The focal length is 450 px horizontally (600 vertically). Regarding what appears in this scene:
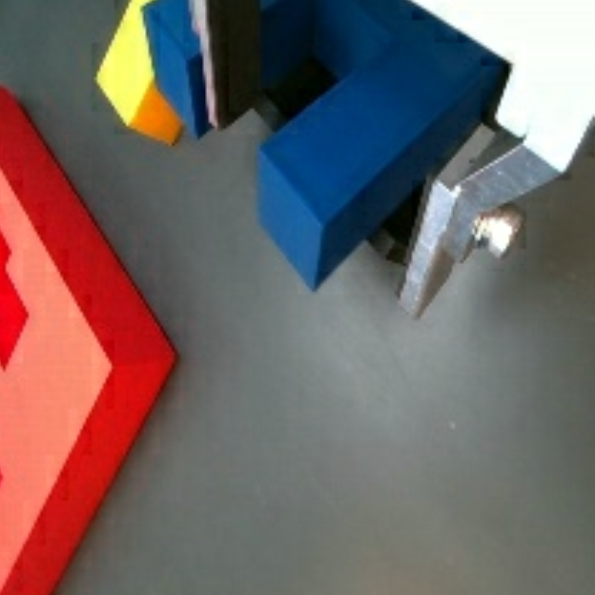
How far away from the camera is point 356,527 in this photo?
225 mm

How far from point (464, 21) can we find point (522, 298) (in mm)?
146

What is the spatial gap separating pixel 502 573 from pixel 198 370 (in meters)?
0.173

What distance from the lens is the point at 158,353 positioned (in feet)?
0.851

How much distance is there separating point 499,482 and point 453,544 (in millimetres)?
30

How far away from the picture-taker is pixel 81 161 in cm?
31.3

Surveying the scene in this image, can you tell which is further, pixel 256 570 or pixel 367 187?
pixel 256 570

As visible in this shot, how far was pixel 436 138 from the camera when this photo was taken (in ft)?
0.536

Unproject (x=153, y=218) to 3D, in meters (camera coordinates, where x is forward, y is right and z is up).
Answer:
(0.284, -0.093, 0.038)

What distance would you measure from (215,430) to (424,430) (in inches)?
4.66

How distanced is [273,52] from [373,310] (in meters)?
0.102

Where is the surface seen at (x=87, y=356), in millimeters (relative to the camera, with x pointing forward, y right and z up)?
(232, -110, -23)

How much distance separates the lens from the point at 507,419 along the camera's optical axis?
197mm

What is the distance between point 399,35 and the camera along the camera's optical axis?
168mm

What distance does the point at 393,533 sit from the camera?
0.218 metres

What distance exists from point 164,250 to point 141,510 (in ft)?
0.409

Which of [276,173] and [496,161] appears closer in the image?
[496,161]

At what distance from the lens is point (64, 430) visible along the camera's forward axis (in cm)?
23.8

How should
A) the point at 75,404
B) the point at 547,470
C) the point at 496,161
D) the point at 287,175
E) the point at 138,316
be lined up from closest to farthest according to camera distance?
the point at 496,161 → the point at 287,175 → the point at 547,470 → the point at 75,404 → the point at 138,316

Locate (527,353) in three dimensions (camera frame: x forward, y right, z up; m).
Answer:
(0.194, 0.099, -0.018)

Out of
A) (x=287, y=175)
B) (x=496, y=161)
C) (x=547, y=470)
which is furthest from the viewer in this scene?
(x=547, y=470)

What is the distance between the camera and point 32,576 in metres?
0.281

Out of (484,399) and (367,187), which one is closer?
(367,187)
